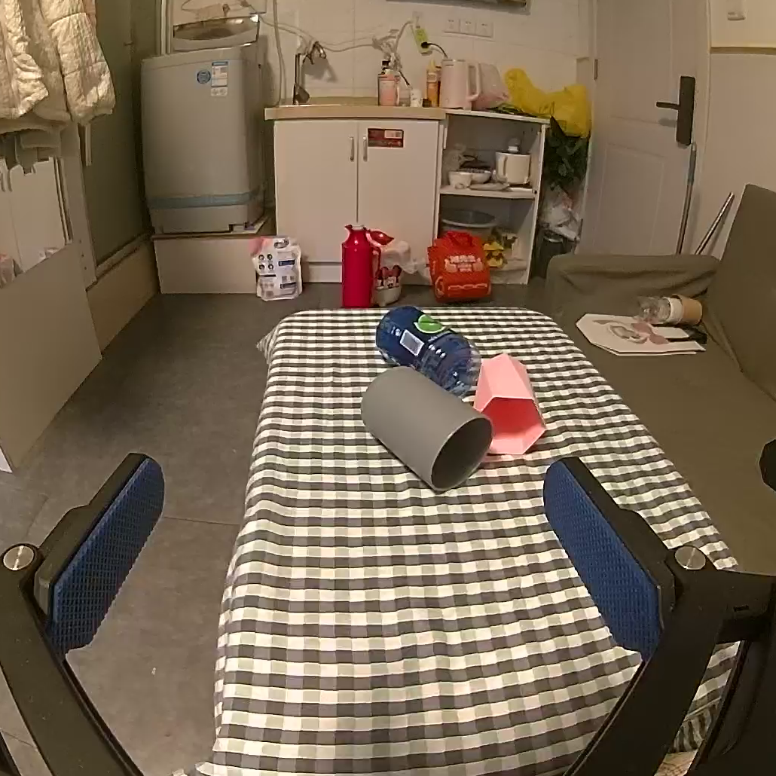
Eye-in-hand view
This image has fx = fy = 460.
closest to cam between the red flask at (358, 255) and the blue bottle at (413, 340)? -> The closer one is the blue bottle.
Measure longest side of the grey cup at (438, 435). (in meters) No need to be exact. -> It's about 0.12 m long.
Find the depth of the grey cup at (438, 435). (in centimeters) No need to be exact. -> The depth is 35 cm.
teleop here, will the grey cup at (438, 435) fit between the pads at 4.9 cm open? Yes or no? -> No.
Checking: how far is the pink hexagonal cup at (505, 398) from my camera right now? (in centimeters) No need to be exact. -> Approximately 38 cm.
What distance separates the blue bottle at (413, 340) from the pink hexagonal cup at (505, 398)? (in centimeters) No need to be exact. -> I get 13 cm.
